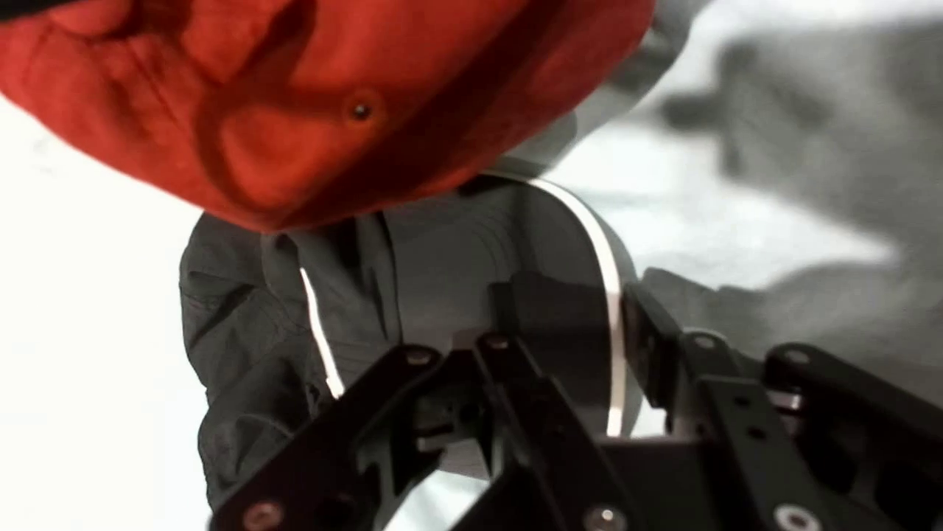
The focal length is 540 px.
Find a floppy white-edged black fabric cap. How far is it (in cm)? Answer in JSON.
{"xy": [492, 257], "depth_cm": 18.6}
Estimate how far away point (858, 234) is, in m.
0.151
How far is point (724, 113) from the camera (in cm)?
16.5
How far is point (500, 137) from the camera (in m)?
0.143
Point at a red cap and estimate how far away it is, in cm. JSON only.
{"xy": [303, 111], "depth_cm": 9.9}
